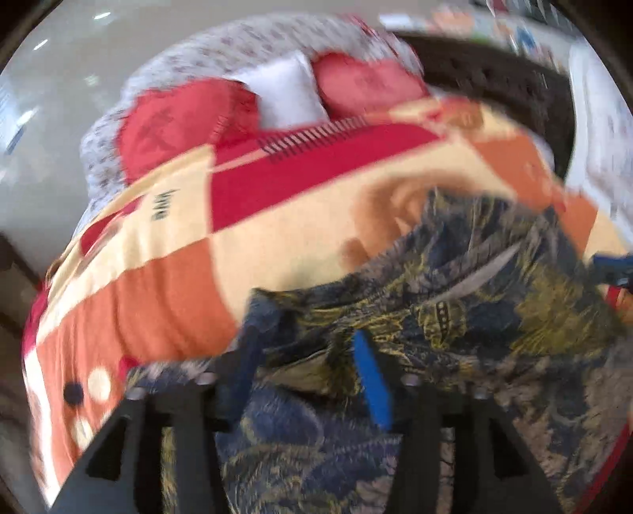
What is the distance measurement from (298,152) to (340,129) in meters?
0.080

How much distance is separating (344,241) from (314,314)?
54 millimetres

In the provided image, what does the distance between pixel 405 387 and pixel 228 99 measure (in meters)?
0.590

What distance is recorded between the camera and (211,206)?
0.701ft

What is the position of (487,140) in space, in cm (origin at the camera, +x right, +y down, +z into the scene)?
(26.0, -18.6, 23.9)

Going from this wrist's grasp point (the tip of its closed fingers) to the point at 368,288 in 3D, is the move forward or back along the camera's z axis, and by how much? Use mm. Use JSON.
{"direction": "forward", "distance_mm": 22}

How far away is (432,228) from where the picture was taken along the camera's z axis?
149 millimetres

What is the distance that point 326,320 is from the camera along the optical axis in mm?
147

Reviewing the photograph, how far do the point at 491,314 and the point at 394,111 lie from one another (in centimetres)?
48.6

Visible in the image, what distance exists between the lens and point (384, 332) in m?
0.136

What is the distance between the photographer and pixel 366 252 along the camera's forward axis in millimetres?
160

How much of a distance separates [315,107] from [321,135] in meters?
0.405

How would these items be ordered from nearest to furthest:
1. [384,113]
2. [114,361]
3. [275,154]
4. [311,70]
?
1. [114,361]
2. [275,154]
3. [384,113]
4. [311,70]

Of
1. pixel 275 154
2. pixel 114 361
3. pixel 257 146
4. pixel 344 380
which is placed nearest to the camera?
pixel 344 380

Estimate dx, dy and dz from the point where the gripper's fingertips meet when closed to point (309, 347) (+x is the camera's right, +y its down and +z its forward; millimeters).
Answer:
(2, 11, 7)

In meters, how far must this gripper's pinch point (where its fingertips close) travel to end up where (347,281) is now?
0.045

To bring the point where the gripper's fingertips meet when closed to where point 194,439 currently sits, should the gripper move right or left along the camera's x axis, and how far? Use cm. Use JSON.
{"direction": "left", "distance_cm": 2.9}

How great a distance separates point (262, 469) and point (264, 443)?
0.019m

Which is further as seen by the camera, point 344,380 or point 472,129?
point 472,129

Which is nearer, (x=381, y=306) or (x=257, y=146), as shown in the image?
(x=381, y=306)

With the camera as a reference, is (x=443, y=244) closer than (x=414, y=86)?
Yes

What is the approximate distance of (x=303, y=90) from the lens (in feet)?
1.768

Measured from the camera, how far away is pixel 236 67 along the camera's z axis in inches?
20.56

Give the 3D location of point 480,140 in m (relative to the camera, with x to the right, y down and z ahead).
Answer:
(0.238, -0.177, 0.234)

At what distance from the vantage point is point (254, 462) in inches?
4.16

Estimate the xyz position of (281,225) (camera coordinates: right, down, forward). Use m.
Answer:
(-0.019, -0.033, 0.179)

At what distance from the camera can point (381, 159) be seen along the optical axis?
21.2 cm
